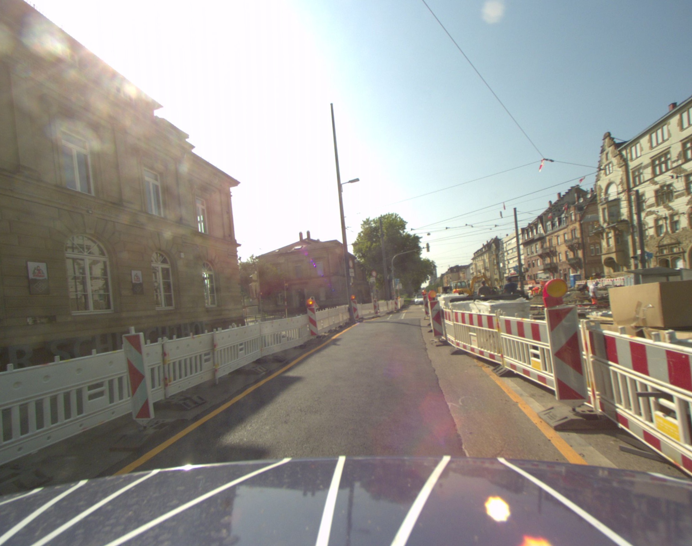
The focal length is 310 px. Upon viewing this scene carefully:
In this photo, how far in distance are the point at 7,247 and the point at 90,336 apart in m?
3.47

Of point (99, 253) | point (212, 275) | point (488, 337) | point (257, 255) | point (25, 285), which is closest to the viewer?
point (488, 337)

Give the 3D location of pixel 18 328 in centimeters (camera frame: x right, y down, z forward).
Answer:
(-940, 162, 866)

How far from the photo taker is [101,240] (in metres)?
11.6

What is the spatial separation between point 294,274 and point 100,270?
3763 centimetres

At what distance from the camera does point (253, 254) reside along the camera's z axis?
144ft

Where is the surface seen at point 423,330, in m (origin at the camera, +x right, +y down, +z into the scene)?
(3.10, 2.30, 12.26)

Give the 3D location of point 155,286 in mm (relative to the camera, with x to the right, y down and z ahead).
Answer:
(-9061, 685, 14579)

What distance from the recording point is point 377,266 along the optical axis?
189 ft

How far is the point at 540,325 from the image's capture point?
144 inches

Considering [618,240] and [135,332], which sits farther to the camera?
[618,240]

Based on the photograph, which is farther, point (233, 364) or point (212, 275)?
point (212, 275)

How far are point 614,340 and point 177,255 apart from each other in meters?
16.4

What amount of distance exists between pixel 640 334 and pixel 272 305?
49376mm

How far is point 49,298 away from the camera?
31.3 ft

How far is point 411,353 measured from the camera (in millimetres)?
7742

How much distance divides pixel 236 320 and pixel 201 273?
4083mm

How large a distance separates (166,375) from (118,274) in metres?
9.30

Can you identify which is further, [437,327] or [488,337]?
[437,327]

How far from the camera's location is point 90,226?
441 inches

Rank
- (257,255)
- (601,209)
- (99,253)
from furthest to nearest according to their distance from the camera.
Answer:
(601,209) → (257,255) → (99,253)

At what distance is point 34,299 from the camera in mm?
9128

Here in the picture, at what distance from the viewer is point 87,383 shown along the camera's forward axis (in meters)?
3.71
